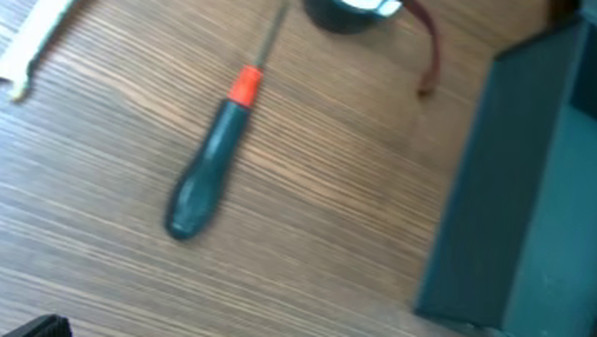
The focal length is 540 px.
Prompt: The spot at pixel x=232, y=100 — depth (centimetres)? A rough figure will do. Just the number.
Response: 29

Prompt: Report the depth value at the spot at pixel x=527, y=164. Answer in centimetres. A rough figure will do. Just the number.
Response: 28

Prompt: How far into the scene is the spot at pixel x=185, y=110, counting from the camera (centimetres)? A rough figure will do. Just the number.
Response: 30

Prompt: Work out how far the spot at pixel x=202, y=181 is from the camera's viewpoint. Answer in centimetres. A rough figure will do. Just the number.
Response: 28

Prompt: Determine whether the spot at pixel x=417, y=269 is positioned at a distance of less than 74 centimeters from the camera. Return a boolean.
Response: true

